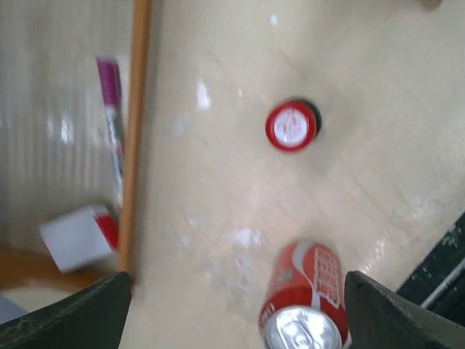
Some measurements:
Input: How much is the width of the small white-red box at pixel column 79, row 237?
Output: about 52mm
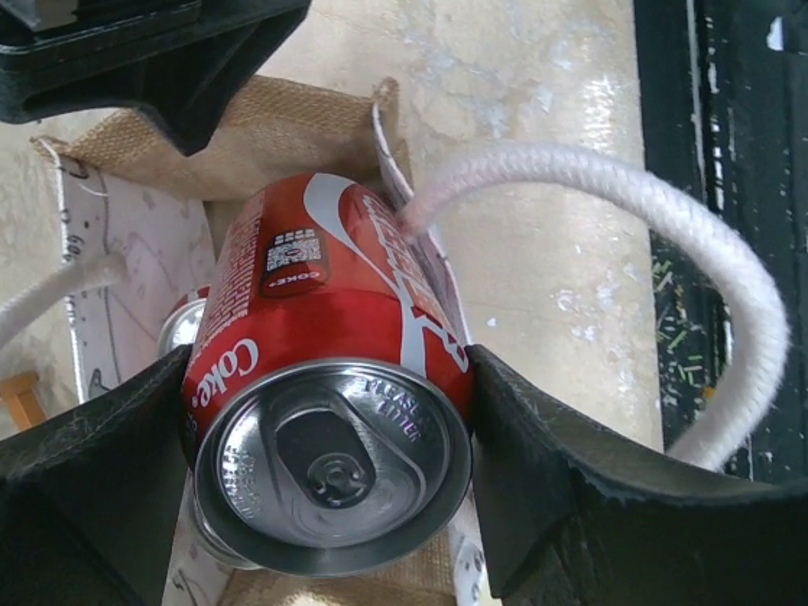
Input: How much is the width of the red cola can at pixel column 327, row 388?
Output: about 59mm
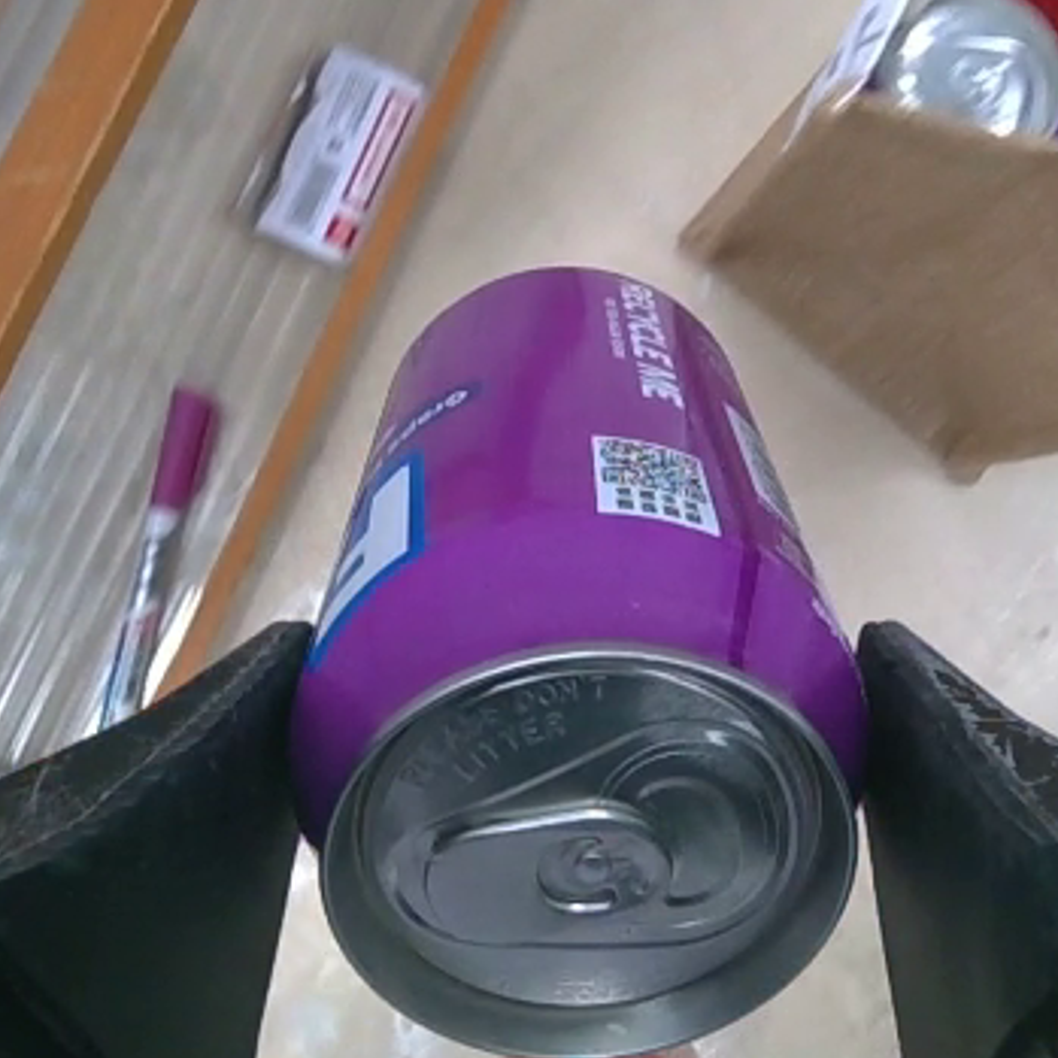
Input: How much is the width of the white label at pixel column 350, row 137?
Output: about 34mm
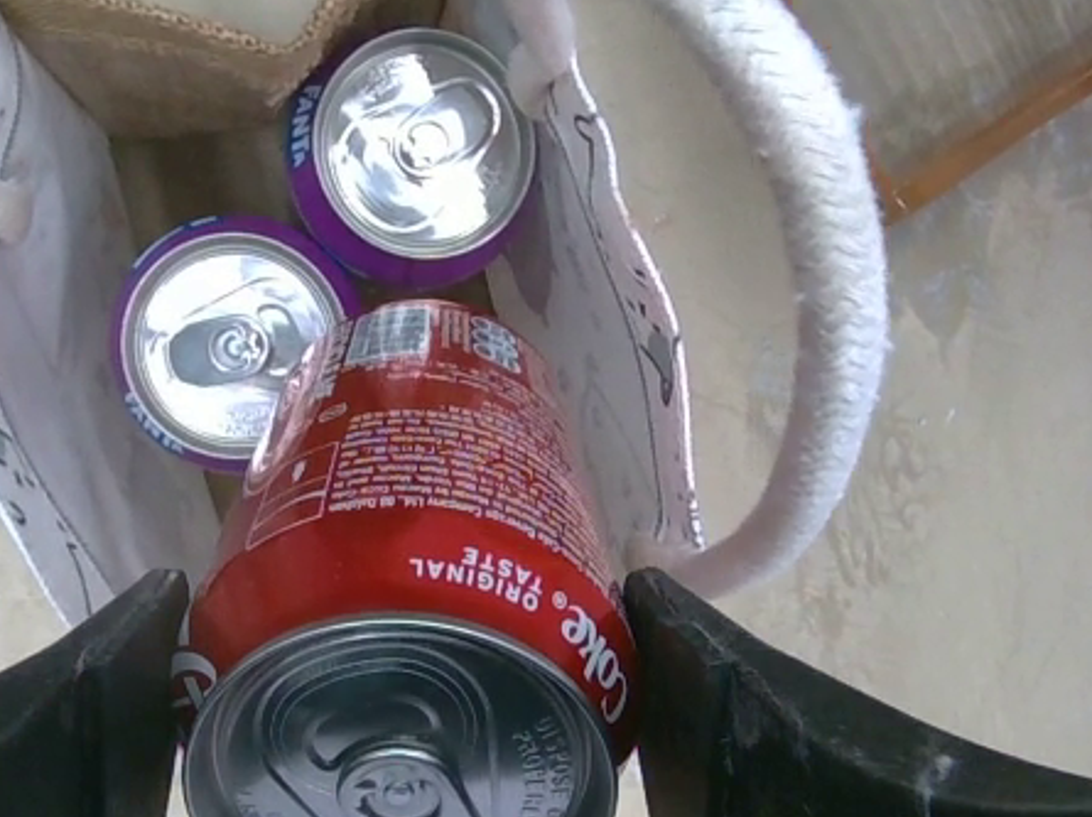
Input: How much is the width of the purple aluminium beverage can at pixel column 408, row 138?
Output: about 59mm
